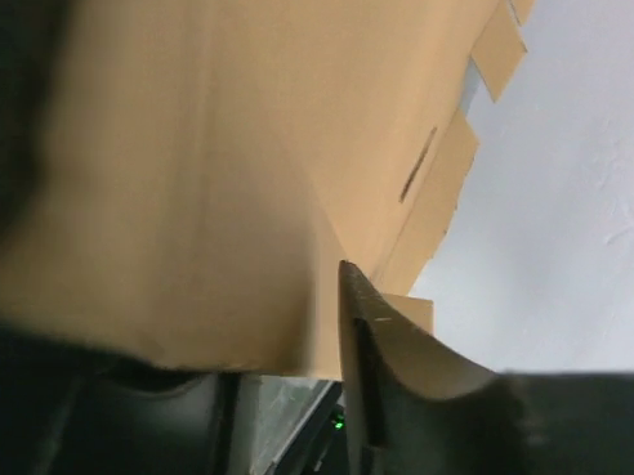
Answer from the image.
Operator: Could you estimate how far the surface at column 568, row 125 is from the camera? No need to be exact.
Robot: roughly 51 cm
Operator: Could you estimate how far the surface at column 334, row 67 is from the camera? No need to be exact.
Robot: roughly 14 cm
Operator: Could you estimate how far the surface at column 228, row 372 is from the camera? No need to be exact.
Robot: roughly 8 cm
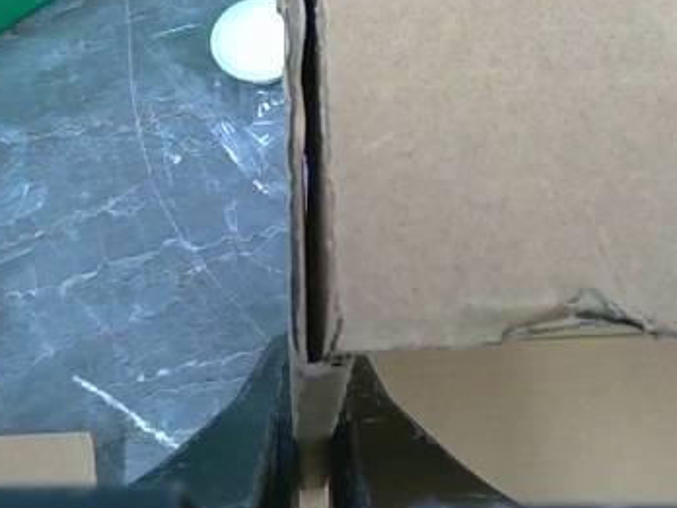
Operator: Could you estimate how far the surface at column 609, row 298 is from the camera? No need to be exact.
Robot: roughly 7 cm
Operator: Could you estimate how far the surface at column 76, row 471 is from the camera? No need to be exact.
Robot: roughly 22 cm
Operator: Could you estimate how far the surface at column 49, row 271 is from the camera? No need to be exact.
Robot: roughly 25 cm
